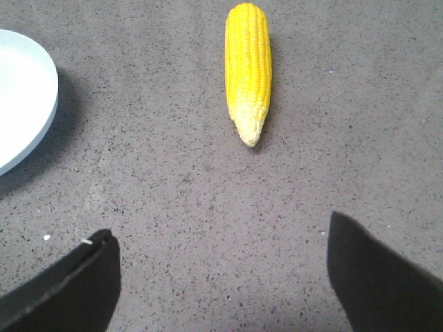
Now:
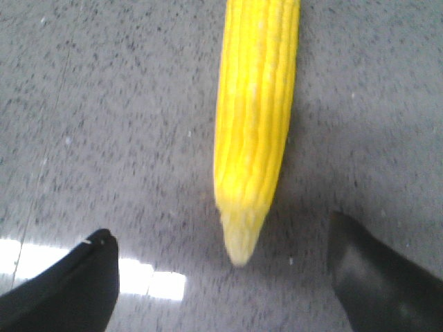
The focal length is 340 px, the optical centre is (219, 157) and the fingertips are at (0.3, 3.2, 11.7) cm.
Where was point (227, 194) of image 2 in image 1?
[237, 100]
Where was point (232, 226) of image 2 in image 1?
[243, 118]
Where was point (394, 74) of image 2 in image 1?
[337, 60]
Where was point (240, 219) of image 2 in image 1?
[247, 112]
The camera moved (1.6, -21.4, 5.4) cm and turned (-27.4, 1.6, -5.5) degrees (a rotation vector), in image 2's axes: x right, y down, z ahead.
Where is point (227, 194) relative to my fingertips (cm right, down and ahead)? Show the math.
In image 1: (237, 100)
Lens distortion: small
Without the rotation = (237, 100) rotated by (27.4, -1.6, 5.5) degrees = (246, -96)
Shift in y = -96 - 194 = -290 px
Pixels from centre = -96 - 157 = -253 px
Depth = (focal length * move down - pixels from centre * move ahead) / shift = (340 * (-21.4) - (-253) * 5.4) / (-290) = (-7276 - (-1366.2)) / (-290) = -5909.8 / (-290) = 20.4 cm
Right of the camera = (x - centre x) * depth / focal length = (227 - 219) * 20.4 / 340 = 0.5 cm
Down from the camera = (y - centre y) * depth / focal length = (194 - 157) * 20.4 / 340 = 2.2 cm
From the fingertips = (right, down, depth) - fingertips = (0.5, 2.2, 20.4) - (0.3, 3.2, 11.7) = (0.2, -1.0, 8.7) cm
Is that point where the fingertips would close? no
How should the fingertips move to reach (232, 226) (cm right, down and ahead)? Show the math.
In image 1: (243, 118)
Lens distortion: small
Without the rotation = (243, 118) rotated by (27.4, -1.6, 5.5) degrees = (250, -68)
Shift in y = -68 - 226 = -294 px
Pixels from centre = -68 - 157 = -225 px
Depth = (focal length * move down - pixels from centre * move ahead) / shift = (340 * (-21.4) - (-225) * 5.4) / (-294) = (-7276 - (-1215)) / (-294) = -6061 / (-294) = 20.6 cm
Right of the camera = (x - centre x) * depth / focal length = (232 - 219) * 20.6 / 340 = 0.8 cm
Down from the camera = (y - centre y) * depth / focal length = (226 - 157) * 20.6 / 340 = 4.2 cm
From the fingertips = (right, down, depth) - fingertips = (0.8, 4.2, 20.6) - (0.3, 3.2, 11.7) = (0.5, 1.0, 8.9) cm
Is that point where the fingertips would close? no
